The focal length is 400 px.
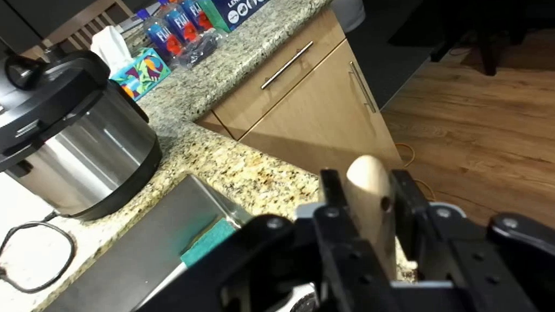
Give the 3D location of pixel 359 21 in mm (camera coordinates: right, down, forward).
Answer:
(558, -913, 2683)

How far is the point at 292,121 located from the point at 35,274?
27.58 inches

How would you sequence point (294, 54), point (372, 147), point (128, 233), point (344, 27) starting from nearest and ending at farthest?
1. point (128, 233)
2. point (294, 54)
3. point (372, 147)
4. point (344, 27)

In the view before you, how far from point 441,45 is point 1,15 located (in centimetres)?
379.1

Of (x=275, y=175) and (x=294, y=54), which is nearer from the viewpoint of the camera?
(x=275, y=175)

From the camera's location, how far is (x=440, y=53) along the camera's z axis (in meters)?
2.001

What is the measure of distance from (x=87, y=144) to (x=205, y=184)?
0.676 ft

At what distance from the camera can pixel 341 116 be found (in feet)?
4.058

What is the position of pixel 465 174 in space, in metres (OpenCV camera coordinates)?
(0.700, 0.070, 1.450)

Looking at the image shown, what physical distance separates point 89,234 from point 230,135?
42.1 cm

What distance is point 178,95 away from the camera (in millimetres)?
1049

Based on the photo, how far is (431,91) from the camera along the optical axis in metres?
1.861

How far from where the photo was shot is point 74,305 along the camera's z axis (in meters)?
0.699

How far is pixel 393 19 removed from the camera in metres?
2.523

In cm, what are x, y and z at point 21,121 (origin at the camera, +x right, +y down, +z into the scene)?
(-38.8, -5.2, 62.4)

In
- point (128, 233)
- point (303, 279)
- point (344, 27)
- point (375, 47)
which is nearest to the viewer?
point (303, 279)

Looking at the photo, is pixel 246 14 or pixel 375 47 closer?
pixel 246 14

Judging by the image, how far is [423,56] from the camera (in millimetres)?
2073

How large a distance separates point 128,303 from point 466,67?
68.66 inches

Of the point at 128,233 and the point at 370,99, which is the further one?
the point at 370,99

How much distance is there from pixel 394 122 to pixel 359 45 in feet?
2.837

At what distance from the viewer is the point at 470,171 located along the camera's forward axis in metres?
1.446

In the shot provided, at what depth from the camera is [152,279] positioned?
0.772 meters
